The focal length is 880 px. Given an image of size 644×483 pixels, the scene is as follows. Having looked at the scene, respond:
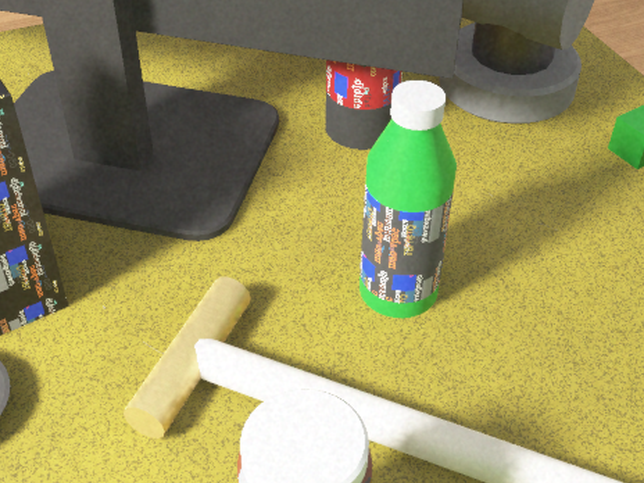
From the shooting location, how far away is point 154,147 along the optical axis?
69.5 centimetres

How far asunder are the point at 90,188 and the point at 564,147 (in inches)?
14.82

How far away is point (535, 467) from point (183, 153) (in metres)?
0.36

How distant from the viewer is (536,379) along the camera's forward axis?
551mm

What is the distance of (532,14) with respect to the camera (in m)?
0.67

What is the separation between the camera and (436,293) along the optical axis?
23.27 inches

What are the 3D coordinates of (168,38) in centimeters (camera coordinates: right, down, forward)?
(-14.5, -19.2, 83.0)

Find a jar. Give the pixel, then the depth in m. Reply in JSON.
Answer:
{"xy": [304, 473], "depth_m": 0.375}

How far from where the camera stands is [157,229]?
24.90 inches

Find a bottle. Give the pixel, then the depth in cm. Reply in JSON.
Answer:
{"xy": [407, 204], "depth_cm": 51.5}

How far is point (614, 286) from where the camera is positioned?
1.997 feet

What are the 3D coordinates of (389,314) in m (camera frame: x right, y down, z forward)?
(0.044, 0.048, 0.585)

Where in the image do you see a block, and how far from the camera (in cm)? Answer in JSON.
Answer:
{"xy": [641, 136], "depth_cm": 68.2}

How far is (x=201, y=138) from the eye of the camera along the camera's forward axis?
70.5cm

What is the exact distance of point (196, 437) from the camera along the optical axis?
518 millimetres

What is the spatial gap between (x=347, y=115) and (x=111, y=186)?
18.9 cm
